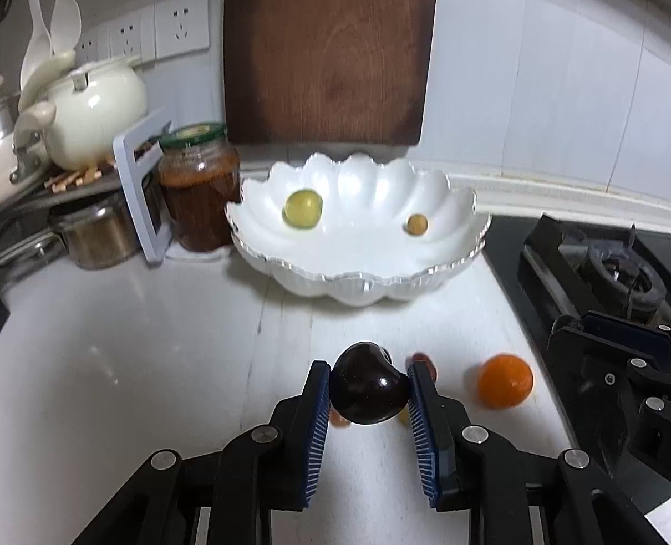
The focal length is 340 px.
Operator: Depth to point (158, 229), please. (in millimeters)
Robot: Depth: 380mm.
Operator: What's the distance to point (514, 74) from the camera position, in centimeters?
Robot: I'd estimate 38.7cm.
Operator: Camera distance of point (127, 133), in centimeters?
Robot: It's 28.3cm away.
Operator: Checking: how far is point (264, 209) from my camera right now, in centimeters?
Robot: I'd say 40.8cm.
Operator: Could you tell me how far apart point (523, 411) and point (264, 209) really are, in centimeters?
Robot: About 35.3cm, straight-line.
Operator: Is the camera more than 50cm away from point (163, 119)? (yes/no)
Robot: No.
